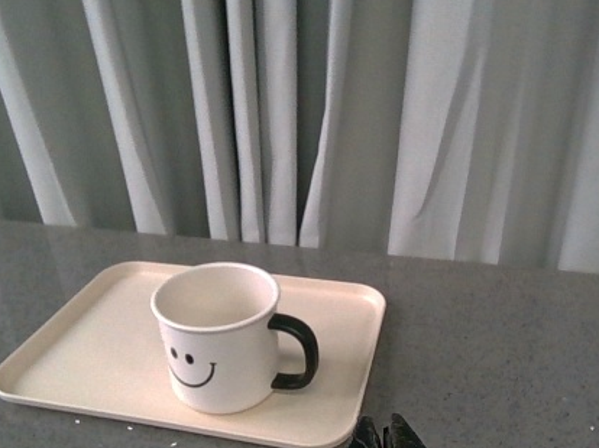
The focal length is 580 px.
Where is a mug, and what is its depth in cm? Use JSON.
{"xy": [204, 357], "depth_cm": 40.5}
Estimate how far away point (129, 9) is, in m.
0.594
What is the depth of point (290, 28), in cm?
54.7
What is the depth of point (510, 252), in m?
0.649
